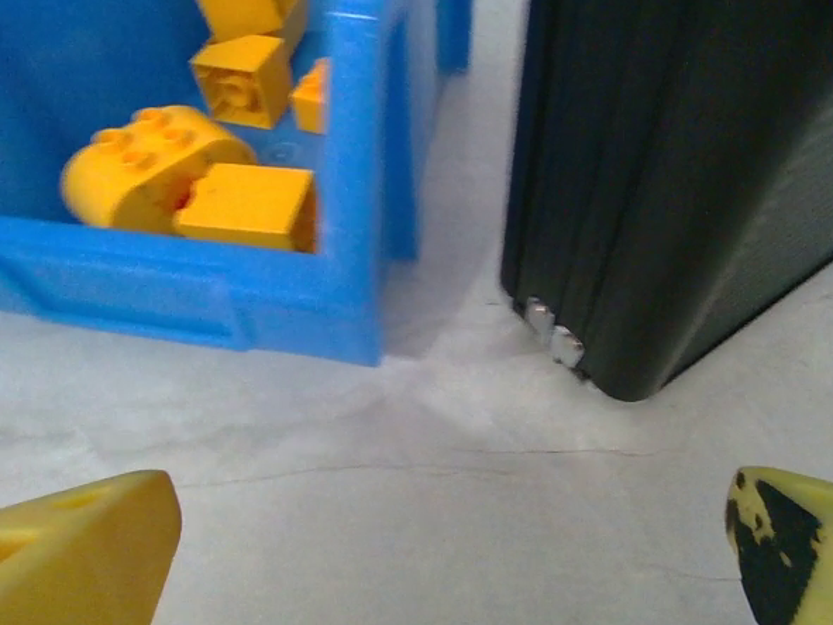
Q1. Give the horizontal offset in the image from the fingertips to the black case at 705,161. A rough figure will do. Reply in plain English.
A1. Measured sideways from the fingers, the position of the black case at 705,161 is 4 cm to the right.

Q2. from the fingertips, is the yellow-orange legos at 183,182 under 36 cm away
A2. Yes.

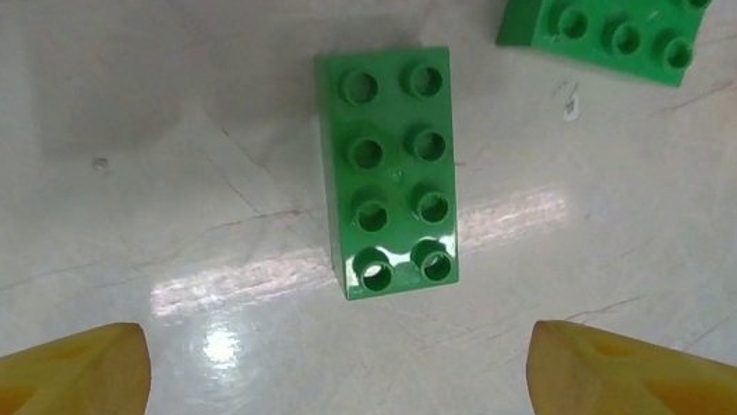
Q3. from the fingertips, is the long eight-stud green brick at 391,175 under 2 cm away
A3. No.

